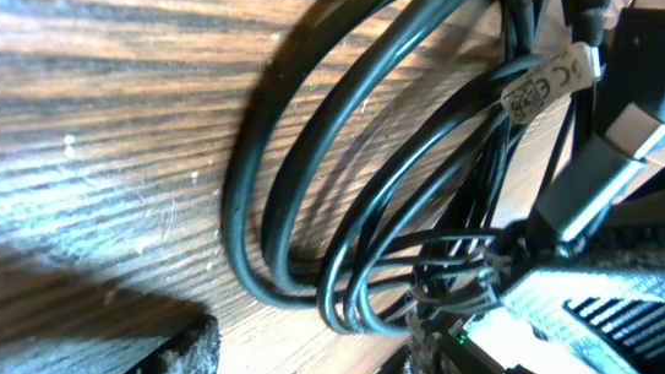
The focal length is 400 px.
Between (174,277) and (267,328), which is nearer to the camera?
(174,277)

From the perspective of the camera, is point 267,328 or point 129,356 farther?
point 267,328

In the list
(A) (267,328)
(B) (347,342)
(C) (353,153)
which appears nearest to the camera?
(C) (353,153)

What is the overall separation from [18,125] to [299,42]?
3.9 cm

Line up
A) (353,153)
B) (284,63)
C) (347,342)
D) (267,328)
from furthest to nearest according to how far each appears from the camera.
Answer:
(347,342) > (267,328) > (353,153) > (284,63)

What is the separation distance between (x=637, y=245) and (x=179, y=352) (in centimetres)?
10.7

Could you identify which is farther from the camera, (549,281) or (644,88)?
(549,281)

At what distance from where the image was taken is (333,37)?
0.064 meters

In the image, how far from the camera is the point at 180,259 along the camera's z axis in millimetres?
72

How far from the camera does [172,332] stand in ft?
0.276

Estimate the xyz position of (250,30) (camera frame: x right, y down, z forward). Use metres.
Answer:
(-0.011, -0.021, 0.054)

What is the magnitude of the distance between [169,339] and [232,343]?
35mm

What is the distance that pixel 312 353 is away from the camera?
0.573 ft

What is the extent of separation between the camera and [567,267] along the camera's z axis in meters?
0.096

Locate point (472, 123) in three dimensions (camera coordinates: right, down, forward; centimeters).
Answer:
(4.8, -2.2, 13.9)

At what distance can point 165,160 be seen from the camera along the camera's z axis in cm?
5.7

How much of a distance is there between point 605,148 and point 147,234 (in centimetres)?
8.8

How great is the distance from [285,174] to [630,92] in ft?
0.223

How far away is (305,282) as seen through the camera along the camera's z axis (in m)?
0.109

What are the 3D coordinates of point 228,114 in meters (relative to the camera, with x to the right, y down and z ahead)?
(-0.016, -0.011, 0.060)

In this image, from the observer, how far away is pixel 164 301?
0.075 metres

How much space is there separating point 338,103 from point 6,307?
5.8 centimetres

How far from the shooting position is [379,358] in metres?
0.333
